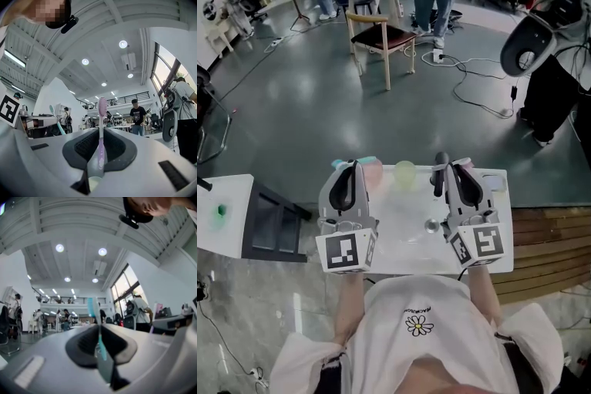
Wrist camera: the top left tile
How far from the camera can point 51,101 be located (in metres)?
2.808

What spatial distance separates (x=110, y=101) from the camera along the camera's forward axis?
639.0cm

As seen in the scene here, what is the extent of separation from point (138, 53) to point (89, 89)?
6.928 metres

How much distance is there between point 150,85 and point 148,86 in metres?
0.417

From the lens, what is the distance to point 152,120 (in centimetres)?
249.6

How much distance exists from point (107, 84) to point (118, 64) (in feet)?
8.642

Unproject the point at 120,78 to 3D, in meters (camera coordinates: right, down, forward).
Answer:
(2.467, -2.238, 6.071)

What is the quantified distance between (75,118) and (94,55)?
201.16 inches

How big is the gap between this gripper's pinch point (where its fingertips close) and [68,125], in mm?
2966

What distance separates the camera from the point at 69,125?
244.4 cm

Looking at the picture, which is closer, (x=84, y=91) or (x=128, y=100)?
(x=128, y=100)

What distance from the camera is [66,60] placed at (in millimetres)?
1322

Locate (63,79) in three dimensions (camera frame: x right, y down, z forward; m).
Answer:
(-4.035, -2.193, 6.049)

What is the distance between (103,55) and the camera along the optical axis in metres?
4.069

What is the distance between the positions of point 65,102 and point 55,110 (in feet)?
2.809

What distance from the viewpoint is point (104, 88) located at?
6.942 m

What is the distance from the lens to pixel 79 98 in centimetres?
850.0

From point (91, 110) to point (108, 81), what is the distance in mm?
3983

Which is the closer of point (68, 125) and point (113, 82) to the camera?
point (68, 125)

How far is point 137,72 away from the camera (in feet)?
15.241

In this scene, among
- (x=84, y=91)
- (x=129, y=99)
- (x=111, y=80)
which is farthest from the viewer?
(x=84, y=91)

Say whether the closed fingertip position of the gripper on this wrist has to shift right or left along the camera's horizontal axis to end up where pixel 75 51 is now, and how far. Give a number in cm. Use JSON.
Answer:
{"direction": "left", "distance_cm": 55.0}

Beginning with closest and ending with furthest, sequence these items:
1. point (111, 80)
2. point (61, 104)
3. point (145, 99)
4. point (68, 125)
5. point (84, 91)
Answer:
point (68, 125) → point (61, 104) → point (145, 99) → point (111, 80) → point (84, 91)

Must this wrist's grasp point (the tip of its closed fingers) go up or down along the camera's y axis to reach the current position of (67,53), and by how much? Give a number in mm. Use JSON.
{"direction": "up", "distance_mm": 1295}

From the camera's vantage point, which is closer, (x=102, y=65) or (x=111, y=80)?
(x=102, y=65)

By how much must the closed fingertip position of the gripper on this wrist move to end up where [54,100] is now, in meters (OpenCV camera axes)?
(-2.605, 0.043, 2.868)

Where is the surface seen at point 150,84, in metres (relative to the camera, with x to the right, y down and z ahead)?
(4.626, -1.318, 4.048)
